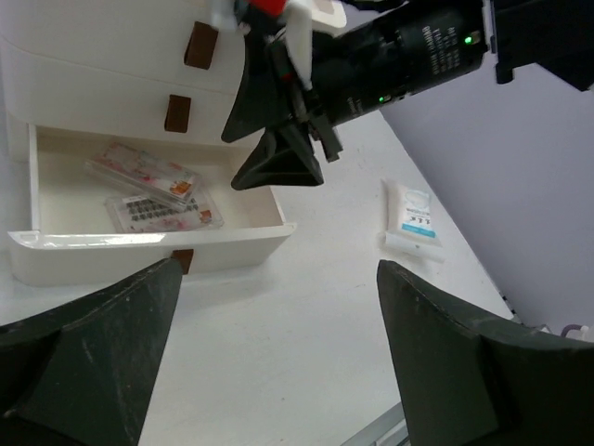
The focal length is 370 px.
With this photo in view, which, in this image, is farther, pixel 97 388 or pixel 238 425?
pixel 238 425

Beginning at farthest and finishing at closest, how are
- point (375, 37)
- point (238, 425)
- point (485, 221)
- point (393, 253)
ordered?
point (485, 221), point (393, 253), point (238, 425), point (375, 37)

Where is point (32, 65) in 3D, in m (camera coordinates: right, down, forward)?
(-0.197, -0.123, 0.276)

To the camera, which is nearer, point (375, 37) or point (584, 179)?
point (375, 37)

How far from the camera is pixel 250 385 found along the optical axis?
37.7 centimetres

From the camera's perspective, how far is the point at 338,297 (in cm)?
49.8

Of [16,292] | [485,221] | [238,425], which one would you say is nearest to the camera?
[16,292]

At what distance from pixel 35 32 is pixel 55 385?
0.930 ft

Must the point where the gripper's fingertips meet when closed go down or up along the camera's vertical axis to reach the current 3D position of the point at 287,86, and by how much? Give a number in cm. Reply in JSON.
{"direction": "up", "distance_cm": 10.4}

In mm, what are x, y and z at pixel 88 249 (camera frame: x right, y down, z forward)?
(-163, 18, 293)

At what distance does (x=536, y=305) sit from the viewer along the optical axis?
2.365 ft

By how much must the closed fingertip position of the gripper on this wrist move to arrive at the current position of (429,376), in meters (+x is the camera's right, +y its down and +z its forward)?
(0.041, 0.022, -0.056)

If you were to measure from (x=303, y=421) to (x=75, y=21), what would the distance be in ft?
1.35

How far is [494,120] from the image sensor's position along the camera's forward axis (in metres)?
0.74

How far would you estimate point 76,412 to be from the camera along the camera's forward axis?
0.08 m

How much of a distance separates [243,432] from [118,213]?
0.26m

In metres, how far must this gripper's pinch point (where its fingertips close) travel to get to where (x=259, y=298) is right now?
0.30

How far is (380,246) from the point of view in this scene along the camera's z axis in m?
0.60

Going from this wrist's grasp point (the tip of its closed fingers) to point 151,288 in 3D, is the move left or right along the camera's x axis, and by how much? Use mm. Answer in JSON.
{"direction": "left", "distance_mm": 41}

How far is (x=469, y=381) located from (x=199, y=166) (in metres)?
0.46

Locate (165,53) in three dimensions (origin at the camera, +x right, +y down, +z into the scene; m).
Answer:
(-0.103, -0.144, 0.301)

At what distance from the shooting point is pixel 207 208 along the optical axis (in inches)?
18.04

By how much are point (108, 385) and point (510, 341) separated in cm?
9.3

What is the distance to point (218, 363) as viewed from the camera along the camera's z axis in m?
0.37

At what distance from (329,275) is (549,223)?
478mm

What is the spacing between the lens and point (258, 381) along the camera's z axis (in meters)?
0.38

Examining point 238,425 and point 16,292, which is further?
point 238,425
